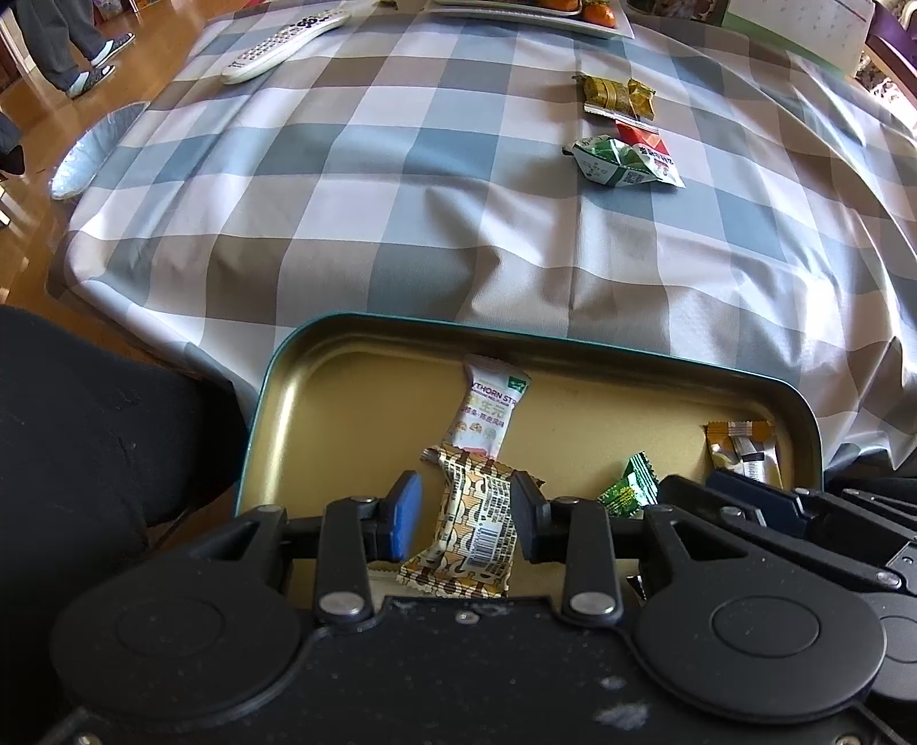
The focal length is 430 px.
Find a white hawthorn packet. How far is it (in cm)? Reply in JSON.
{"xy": [486, 413], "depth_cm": 21.1}
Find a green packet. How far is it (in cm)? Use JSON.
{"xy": [622, 163], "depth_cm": 26.9}
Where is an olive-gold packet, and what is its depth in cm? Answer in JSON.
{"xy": [615, 94], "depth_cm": 30.4}
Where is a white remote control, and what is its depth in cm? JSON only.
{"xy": [285, 43], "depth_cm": 33.4}
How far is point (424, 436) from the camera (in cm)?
22.2
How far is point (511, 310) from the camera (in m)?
0.245
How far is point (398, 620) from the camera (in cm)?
5.7
